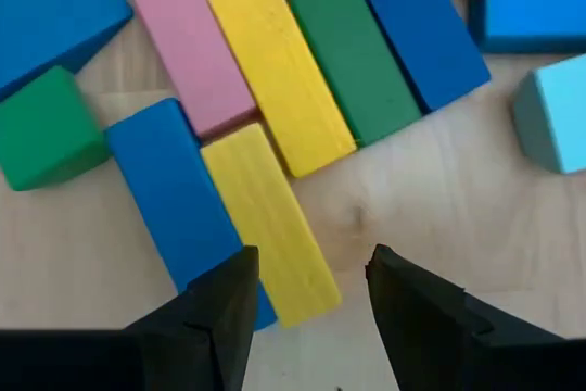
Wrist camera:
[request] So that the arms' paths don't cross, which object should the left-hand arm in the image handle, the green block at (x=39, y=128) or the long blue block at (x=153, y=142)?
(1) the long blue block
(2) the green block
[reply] 2
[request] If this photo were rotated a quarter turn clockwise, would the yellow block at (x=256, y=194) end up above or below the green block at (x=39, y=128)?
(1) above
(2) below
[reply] 2
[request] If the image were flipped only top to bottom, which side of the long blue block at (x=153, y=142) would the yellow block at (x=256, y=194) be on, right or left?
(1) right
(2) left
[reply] 1
